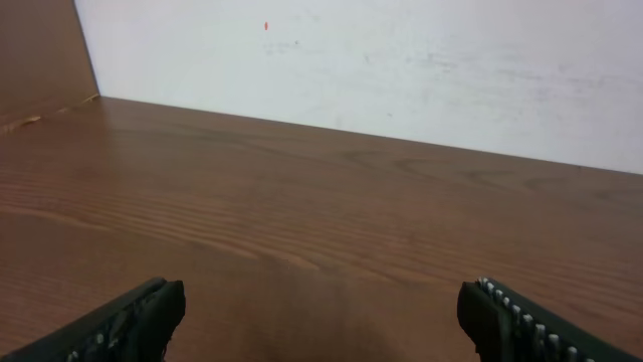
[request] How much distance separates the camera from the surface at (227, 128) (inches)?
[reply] I'd estimate 22.9 inches.
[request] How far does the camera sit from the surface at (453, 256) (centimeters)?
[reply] Roughly 35.4 centimeters from the viewpoint.
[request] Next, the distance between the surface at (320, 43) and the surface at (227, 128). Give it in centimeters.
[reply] I get 21.8 centimeters.
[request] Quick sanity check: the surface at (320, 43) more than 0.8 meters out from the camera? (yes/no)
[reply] No.
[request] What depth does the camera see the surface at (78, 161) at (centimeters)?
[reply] I'd estimate 44.7 centimeters.
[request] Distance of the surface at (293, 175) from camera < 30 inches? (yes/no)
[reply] Yes.
